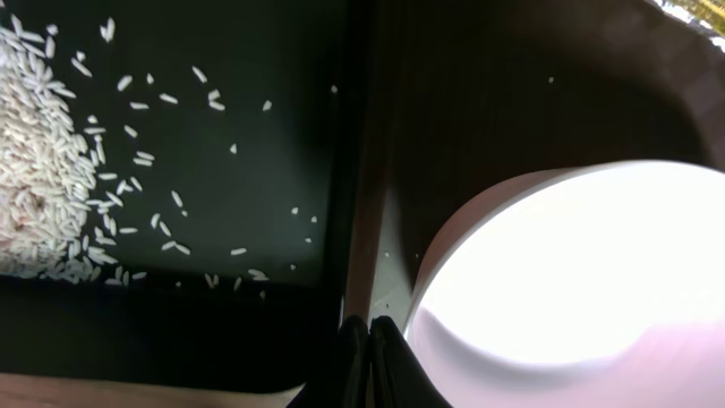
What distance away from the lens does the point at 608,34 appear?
0.125m

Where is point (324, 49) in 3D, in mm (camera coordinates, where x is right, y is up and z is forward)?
(-14, 54, 127)

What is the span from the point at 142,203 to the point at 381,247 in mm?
94

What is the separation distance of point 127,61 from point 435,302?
0.146 metres

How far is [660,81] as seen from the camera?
13.0cm

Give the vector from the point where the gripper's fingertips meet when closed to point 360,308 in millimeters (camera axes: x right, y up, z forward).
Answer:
(-1, -9, 55)

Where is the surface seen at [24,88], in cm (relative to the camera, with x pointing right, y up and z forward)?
(-12.0, 4.1, 12.9)

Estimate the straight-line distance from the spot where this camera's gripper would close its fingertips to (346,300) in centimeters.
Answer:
5.5

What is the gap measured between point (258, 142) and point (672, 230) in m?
0.160

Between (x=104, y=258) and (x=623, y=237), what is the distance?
8.10 inches

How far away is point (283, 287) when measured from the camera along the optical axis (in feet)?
0.494

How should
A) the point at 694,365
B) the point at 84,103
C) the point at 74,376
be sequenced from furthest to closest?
the point at 694,365
the point at 84,103
the point at 74,376

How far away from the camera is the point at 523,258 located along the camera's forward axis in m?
0.146

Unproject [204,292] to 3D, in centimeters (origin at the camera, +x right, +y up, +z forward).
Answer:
(-6.6, -3.6, 15.1)

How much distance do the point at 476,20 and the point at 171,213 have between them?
132 mm

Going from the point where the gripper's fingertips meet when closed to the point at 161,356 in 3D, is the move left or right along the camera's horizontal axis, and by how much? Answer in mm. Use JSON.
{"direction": "left", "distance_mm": 67}

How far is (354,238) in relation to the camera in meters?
0.143

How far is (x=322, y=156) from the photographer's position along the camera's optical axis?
0.448ft

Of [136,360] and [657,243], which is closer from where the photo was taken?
[136,360]

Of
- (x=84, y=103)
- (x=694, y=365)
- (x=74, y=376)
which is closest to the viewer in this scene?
(x=74, y=376)

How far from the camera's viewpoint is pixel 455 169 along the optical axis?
5.46 inches

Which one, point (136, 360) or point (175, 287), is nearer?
point (136, 360)

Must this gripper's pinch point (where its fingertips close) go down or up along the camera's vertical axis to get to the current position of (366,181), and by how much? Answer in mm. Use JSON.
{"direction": "up", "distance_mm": 42}

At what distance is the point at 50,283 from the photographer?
148mm

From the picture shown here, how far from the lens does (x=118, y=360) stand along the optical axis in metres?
0.118

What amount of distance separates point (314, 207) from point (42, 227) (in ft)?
0.350

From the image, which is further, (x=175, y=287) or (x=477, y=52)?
(x=175, y=287)
